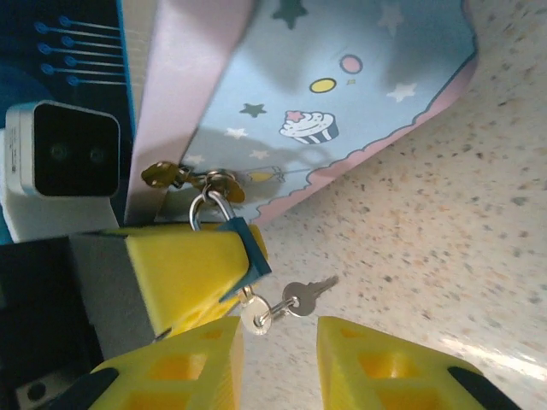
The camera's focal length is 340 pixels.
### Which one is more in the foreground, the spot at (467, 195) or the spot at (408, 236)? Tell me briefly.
The spot at (467, 195), by the look of it.

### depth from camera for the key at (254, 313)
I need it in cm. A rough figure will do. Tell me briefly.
Estimated at 12 centimeters.

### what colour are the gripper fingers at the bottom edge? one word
Yellow

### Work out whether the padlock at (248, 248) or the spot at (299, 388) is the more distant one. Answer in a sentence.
I'd go with the spot at (299, 388).

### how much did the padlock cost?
can't tell from the photo

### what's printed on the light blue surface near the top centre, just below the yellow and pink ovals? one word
Cupcake

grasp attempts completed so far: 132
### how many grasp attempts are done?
132 attempts

